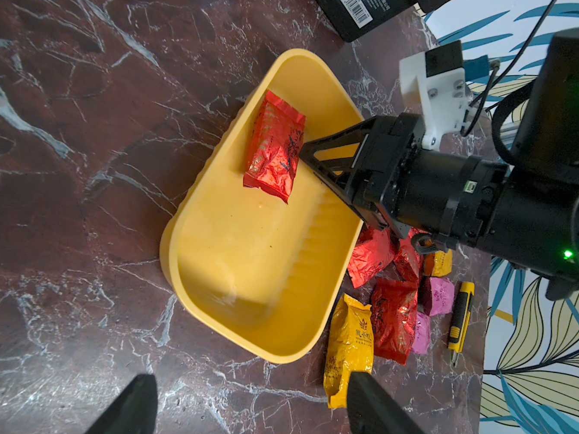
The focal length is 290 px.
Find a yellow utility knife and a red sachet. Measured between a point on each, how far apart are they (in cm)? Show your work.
Yellow utility knife: pixel (460, 317), depth ≈ 54.0 cm
Red sachet: pixel (276, 143), depth ≈ 27.8 cm
Offset across the image ≈ 43.7 cm
Depth offset = 54.0 − 27.8 = 26.2 cm
Straight-line distance = √(offset across the image² + depth offset²) = √(43.7² + 26.2²) = 51.0 cm
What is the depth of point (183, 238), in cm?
25.7
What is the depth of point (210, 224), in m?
0.27
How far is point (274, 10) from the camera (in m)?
0.33
